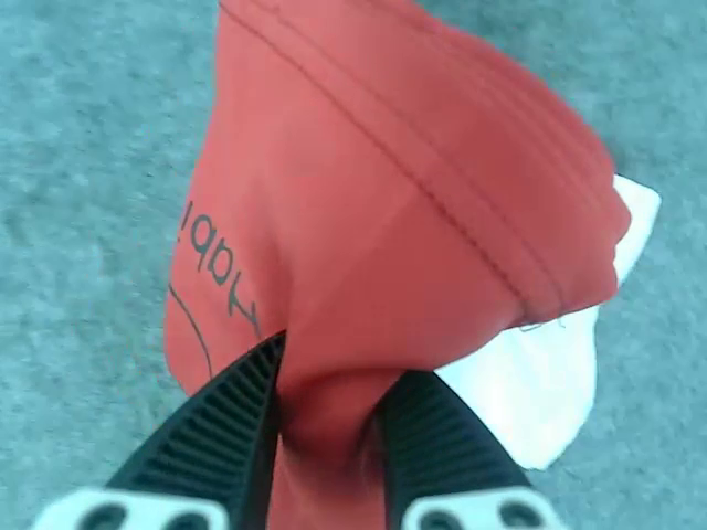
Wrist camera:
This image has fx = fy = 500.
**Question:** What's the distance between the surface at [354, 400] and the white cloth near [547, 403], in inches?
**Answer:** It comes to 6.3 in.

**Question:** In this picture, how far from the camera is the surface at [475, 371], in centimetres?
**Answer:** Approximately 23.4 cm.

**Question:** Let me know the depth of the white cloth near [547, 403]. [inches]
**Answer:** Looks like 9.3 in.

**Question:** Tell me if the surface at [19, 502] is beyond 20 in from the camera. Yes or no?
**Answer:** no

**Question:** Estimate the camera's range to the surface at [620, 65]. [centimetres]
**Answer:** Depth: 28.4 cm.

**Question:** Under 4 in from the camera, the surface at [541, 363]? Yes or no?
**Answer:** no

